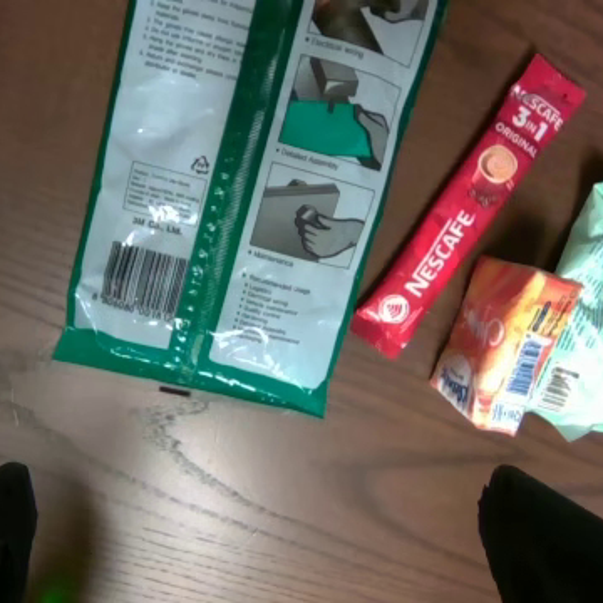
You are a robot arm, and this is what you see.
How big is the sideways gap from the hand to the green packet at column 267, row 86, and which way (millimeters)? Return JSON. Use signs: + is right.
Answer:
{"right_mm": 6}
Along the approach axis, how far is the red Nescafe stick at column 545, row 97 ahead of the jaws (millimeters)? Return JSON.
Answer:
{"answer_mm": 198}
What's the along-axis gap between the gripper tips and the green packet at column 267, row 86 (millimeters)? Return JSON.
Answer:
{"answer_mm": 184}
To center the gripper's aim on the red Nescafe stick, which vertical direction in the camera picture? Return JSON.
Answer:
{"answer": "up"}
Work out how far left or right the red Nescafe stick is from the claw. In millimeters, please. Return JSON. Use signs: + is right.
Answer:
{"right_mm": 136}
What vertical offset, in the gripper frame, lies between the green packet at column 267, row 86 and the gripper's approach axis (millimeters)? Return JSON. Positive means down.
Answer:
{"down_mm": -52}
